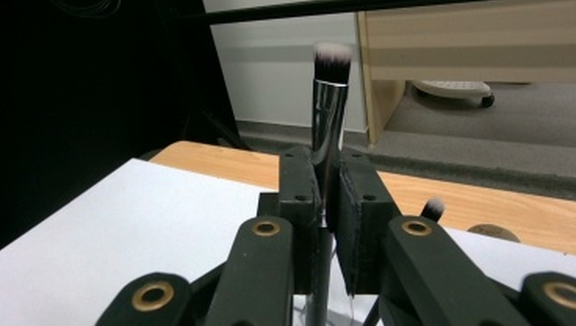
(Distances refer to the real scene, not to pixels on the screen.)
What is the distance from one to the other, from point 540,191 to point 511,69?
1.405 ft

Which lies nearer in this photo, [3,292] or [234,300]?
[234,300]

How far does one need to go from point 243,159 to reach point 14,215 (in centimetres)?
103.5

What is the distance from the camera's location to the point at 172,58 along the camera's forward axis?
1.433 meters

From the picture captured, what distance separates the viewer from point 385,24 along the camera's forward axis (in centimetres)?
125.5

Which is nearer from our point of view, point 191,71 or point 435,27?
point 435,27

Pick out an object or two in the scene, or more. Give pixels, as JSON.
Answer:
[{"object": "makeup brush", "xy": [327, 107]}]

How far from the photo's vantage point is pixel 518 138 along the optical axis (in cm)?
139.8

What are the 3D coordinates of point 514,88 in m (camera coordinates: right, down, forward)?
(1.178, -0.387, 1.742)

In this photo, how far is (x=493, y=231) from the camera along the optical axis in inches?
13.58

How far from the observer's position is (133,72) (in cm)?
141.4

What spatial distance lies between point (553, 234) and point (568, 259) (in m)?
0.050

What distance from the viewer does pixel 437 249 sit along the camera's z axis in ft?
0.210

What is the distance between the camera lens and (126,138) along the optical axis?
4.732 ft

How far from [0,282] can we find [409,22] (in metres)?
1.298

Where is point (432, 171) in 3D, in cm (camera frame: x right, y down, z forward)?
(56.9, 3.4, 133.2)

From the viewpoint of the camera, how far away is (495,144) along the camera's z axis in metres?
1.389

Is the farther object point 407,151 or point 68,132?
point 407,151
